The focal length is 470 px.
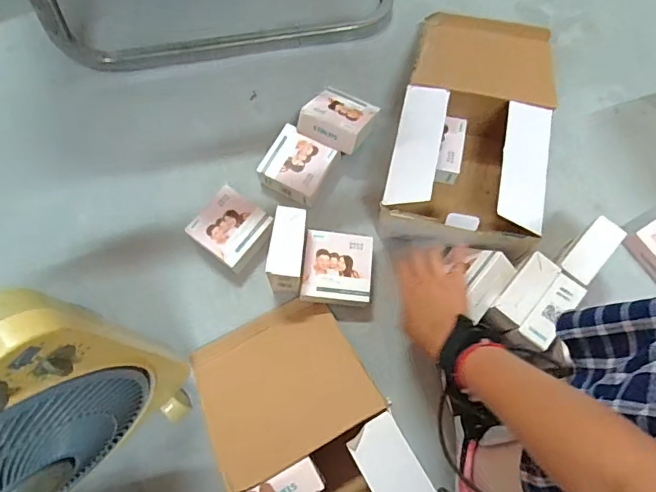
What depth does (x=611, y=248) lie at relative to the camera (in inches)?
23.81

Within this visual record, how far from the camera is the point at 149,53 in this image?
80.1 cm

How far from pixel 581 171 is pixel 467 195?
18.5 centimetres

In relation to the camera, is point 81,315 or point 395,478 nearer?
point 81,315

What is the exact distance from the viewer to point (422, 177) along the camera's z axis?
0.62m

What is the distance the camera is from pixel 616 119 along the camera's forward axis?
0.77 metres

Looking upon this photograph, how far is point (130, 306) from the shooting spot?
0.67 m

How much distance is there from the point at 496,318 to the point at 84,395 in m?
0.46

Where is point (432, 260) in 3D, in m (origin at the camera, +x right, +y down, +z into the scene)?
(0.122, 0.017, 0.560)

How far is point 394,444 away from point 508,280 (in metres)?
0.24

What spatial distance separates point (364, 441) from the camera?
525mm

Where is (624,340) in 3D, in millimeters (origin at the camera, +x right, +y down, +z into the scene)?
(264, 84, 425)

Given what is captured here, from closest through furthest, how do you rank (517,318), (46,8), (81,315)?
(81,315), (517,318), (46,8)

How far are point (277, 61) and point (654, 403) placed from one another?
2.323 ft

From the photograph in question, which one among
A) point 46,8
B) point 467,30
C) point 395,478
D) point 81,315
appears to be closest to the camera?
point 81,315

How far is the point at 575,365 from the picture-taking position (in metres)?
0.49

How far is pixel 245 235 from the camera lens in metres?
0.68

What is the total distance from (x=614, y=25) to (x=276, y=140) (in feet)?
2.05

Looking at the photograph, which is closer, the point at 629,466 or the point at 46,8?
the point at 629,466

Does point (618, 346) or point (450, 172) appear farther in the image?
point (450, 172)

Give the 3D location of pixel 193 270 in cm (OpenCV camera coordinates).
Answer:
(-19.9, 3.6, 69.5)

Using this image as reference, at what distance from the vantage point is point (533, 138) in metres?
0.63

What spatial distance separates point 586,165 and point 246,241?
534 mm
